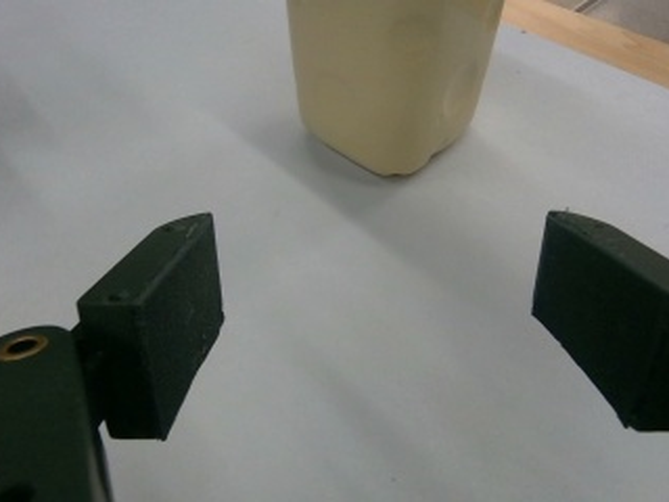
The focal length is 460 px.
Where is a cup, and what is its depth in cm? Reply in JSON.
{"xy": [389, 80], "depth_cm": 19.3}
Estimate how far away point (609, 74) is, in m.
0.31
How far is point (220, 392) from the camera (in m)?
0.18
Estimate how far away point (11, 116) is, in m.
0.29
